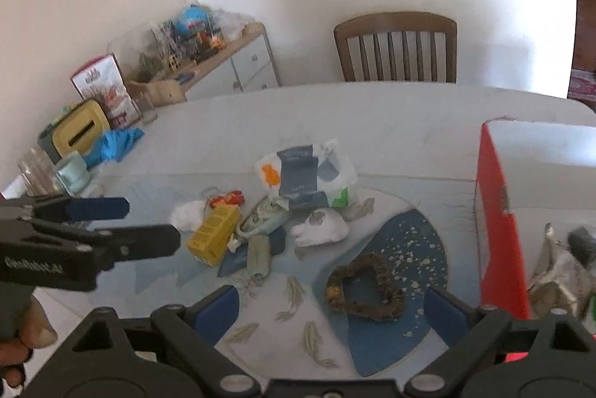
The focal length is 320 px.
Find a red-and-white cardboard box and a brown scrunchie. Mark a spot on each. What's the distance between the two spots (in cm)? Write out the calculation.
Red-and-white cardboard box: at (563, 175), depth ≈ 28.3 cm
Brown scrunchie: at (392, 309), depth ≈ 26.9 cm
Difference in the image plane ≈ 23.3 cm
Depth difference = 28.3 - 26.9 = 1.4 cm
Straight-line distance = √(difference in the image plane² + depth difference²) = √(23.3² + 1.4²) = 23.3 cm
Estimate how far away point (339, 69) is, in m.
1.280
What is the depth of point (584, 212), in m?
0.297
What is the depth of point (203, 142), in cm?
58.3
